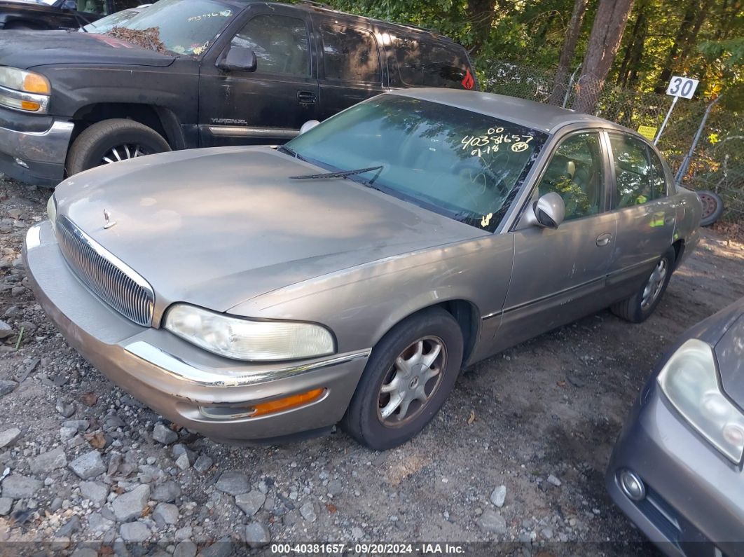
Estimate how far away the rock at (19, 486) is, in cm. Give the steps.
Endpoints: (2, 482), (39, 489)
True size ~ 14.5 cm
Size in pixels = sqrt((39 - 2)**2 + (489 - 482)**2) = 38 px
Focal length ~ 580 px
Distance from the camera = focal length * true size / size in pixels = 580 * 14.5 / 38 = 221.3 cm
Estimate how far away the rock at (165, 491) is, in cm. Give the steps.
Endpoints: (150, 494), (180, 494)
True size ~ 11.8 cm
Size in pixels = 180 - 150 = 30 px
Distance from the camera = focal length * true size / size in pixels = 580 * 11.8 / 30 = 228.1 cm
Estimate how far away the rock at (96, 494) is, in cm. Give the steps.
Endpoints: (79, 490), (109, 490)
True size ~ 11.4 cm
Size in pixels = 109 - 79 = 30 px
Distance from the camera = focal length * true size / size in pixels = 580 * 11.4 / 30 = 220.4 cm
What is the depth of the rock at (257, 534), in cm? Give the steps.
Endpoints: (244, 535), (269, 535)
True size ~ 9.8 cm
Size in pixels = 269 - 244 = 25 px
Distance from the camera = focal length * true size / size in pixels = 580 * 9.8 / 25 = 227.4 cm
